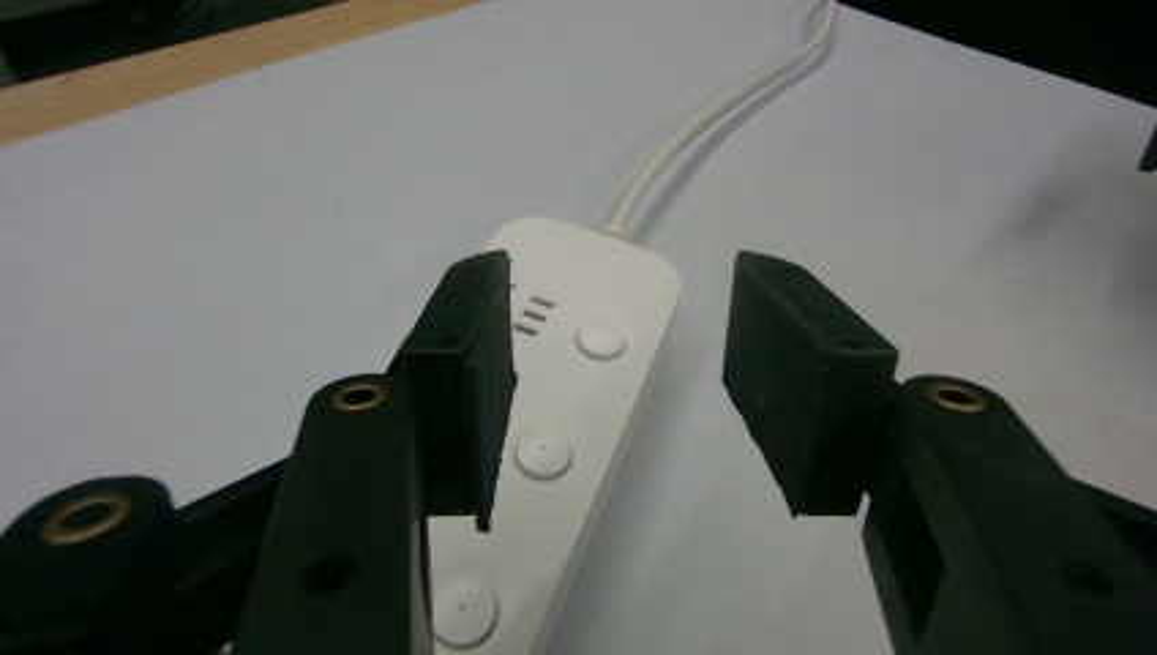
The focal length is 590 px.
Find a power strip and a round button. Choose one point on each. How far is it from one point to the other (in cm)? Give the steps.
Power strip: at (596, 287), depth ~ 19.8 cm
Round button: at (544, 454), depth ~ 15.5 cm
Gap across the image ~ 4.9 cm
Depth gap = 19.8 - 15.5 = 4.3 cm
Distance = sqrt(gap across the image**2 + depth gap**2) = sqrt(4.9**2 + 4.3**2) = 6.5 cm
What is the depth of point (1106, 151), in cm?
34.2
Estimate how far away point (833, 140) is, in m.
0.330
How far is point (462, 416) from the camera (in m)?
0.080
